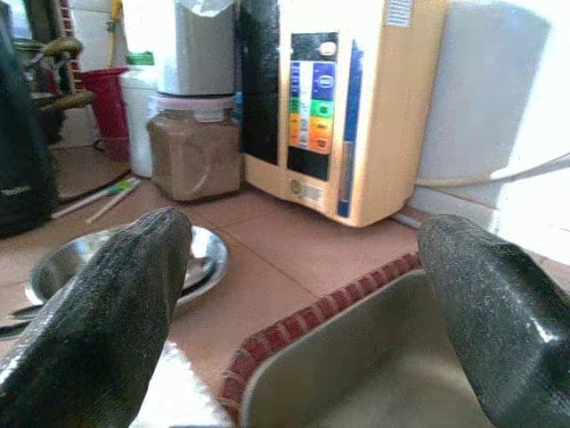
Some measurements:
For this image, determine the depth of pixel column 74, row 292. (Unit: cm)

about 6.2 cm

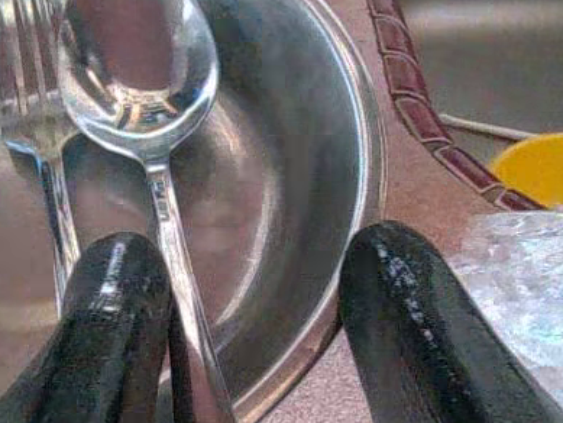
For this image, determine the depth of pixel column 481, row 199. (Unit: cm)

about 15.8 cm

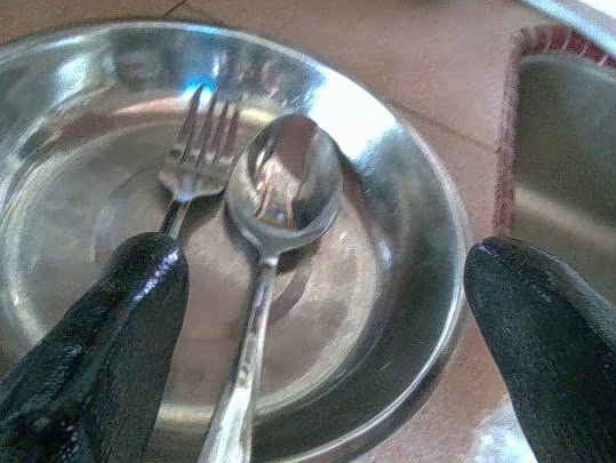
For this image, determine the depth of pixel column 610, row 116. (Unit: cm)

about 38.0 cm

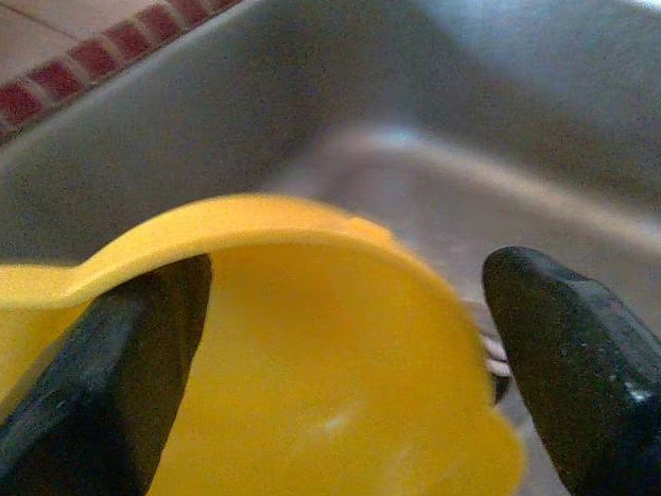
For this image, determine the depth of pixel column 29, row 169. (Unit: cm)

about 18.3 cm

